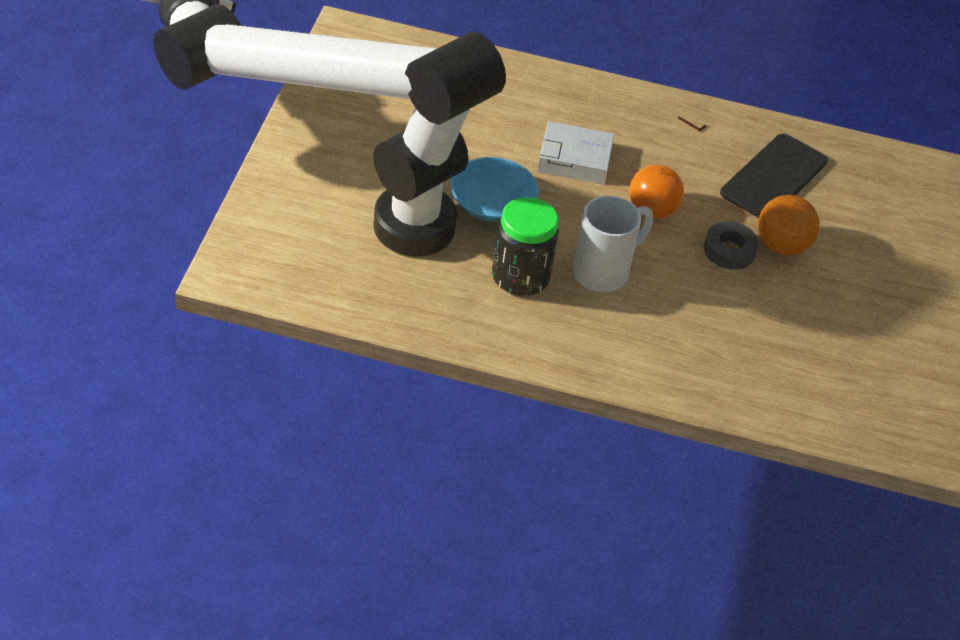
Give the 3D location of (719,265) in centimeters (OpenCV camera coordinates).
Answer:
(29.5, -6.7, 217.6)

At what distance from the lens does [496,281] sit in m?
2.11

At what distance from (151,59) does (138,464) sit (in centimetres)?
101.1

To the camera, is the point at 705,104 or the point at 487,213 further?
the point at 705,104

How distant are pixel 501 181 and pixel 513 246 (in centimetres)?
20.2

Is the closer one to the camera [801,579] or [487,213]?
[487,213]

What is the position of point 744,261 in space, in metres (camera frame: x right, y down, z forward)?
(0.324, -0.072, 2.170)

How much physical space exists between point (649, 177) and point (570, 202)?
0.356ft

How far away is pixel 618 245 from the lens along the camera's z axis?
207.1cm

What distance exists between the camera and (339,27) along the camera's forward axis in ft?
7.93

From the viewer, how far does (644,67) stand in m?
3.65

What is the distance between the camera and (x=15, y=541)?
2.72 m

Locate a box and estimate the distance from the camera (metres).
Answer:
(575, 152), 2.253 metres

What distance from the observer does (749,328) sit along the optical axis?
2.11 m

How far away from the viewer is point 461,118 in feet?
6.50

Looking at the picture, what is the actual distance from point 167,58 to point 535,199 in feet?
1.53

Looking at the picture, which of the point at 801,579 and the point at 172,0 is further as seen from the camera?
the point at 801,579

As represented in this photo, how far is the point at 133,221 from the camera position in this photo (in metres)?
3.21
